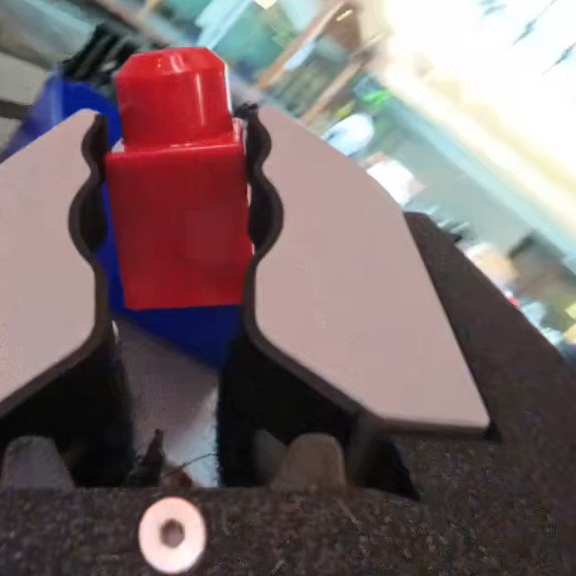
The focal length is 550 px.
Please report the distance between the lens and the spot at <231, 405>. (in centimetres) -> Looks like 44.8cm.
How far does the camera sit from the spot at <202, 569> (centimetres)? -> Looks like 5.5cm.
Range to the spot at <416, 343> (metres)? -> Roughly 0.080m from the viewpoint.
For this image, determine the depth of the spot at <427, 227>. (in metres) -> 0.097m or so.
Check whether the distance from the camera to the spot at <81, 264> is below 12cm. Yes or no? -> yes
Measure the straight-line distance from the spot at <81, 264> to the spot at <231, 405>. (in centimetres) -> roughly 37.7cm
